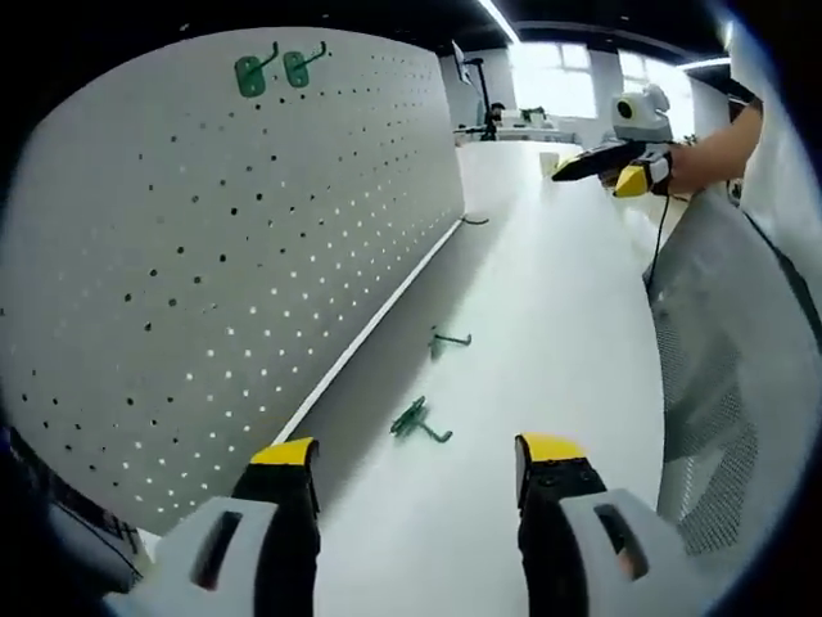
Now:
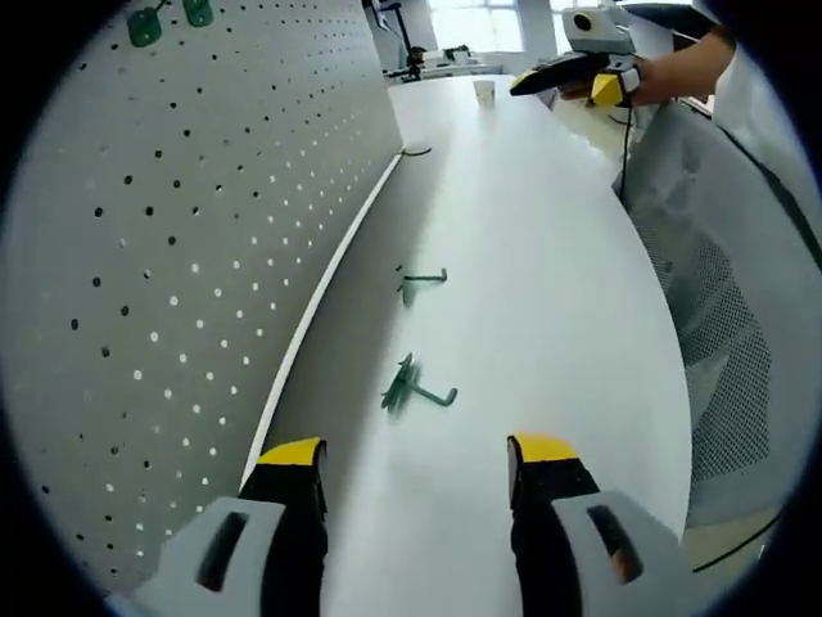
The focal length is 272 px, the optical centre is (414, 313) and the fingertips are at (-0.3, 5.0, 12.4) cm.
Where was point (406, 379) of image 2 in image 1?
[415, 415]
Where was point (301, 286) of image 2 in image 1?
[339, 338]
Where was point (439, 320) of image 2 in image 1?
[456, 376]
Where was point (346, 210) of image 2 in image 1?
[399, 270]
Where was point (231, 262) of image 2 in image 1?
[282, 310]
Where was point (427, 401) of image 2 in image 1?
[427, 436]
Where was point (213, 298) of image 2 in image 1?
[262, 336]
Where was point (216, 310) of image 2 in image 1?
[262, 345]
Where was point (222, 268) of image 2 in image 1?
[273, 312]
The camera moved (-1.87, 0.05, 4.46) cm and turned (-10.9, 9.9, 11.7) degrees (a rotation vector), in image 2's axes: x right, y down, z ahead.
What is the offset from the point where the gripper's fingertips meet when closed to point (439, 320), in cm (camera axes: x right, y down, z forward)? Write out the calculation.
Match in image 1: (456, 376)
Lens distortion: small
Without the rotation = (456, 376) rotated by (10.9, -9.9, -11.7) degrees = (415, 318)
Parallax in x = 415 - 439 = -24 px
Pixels from centre = 415 - 414 = 1 px
Depth = (focal length * move right - pixels from centre * move ahead) / parallax = (272 * (-1.87) - 1 * 4.46) / (-24) = (-508.64 - 4.46) / (-24) = -513.1 / (-24) = 21.4 cm
Right of the camera = (x - centre x) * depth / focal length = (439 - 414) * 21.4 / 272 = 2.0 cm
Down from the camera = (y - centre y) * depth / focal length = (320 - 313) * 21.4 / 272 = 0.6 cm
Offset = (right, down, depth) - fingertips = (2.0, 0.6, 21.4) - (-0.3, 5.0, 12.4) = (2.3, -4.4, 9.0) cm
Between the fingers? no
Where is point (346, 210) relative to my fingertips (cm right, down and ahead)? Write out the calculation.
Match in image 1: (399, 270)
Lens distortion: too large to triangulate
Depth by eye ≈ 30.4 cm
Right of the camera ≈ -8.2 cm
Down from the camera ≈ -12.4 cm
Offset = (right, down, depth) - fingertips = (-8.2, -12.4, 30.4) - (-0.3, 5.0, 12.4) = (-7.9, -17.4, 18.0) cm
Between the fingers? no
